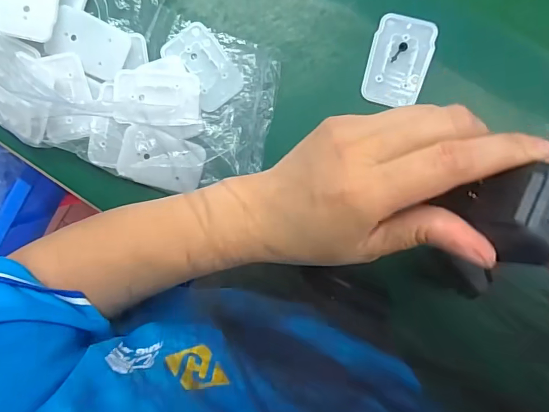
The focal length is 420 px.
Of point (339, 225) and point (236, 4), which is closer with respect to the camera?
point (339, 225)

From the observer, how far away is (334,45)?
0.34m

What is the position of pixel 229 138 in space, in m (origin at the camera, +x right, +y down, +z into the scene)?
(-0.038, -0.056, 0.332)

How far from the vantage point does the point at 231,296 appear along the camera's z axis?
31.4 cm

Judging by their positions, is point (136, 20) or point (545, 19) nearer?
point (136, 20)

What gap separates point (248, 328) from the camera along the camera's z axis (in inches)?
10.47

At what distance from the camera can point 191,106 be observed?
1.064 feet

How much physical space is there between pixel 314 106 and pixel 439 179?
0.603 ft

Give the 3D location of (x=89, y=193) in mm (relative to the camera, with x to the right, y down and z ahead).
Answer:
(-156, -11, 332)

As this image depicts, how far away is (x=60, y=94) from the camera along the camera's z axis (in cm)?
30.8

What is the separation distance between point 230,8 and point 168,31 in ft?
0.18

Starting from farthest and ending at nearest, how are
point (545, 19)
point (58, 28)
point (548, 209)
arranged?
point (545, 19), point (58, 28), point (548, 209)

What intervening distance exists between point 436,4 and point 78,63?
0.940ft

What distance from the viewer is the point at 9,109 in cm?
30.7

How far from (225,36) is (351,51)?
0.10 metres

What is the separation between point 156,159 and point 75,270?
109 millimetres

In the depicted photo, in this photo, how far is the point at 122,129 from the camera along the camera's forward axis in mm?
319

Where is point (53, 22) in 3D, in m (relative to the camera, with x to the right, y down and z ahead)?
(-0.178, -0.147, 0.298)

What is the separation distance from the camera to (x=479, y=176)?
17.7 cm

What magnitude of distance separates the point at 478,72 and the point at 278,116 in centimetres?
16.0

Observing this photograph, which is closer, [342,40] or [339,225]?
[339,225]

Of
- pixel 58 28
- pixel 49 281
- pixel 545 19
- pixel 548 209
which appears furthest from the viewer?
pixel 545 19

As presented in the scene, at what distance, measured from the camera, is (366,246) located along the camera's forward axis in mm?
206
